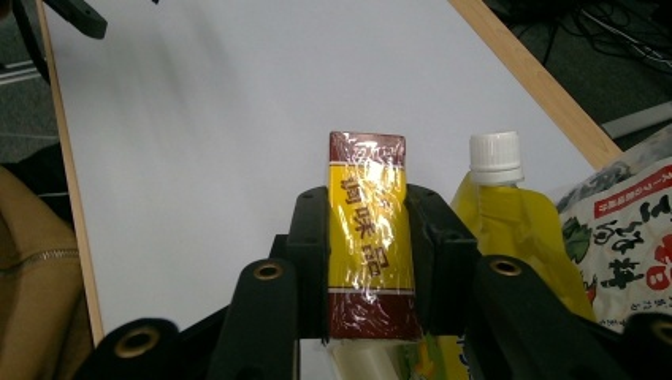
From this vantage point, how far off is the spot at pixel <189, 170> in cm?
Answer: 34.3
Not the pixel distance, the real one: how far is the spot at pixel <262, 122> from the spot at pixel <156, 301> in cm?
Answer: 20.1
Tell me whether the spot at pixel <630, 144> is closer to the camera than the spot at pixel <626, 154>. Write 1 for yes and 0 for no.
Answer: 0
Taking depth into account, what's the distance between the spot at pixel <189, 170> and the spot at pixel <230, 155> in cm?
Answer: 4.2
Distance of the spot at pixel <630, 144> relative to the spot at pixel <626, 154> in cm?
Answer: 139.5
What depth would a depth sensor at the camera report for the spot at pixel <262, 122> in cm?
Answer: 37.4
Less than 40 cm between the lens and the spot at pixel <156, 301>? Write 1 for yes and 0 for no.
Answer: 1
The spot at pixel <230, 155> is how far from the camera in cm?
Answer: 35.4
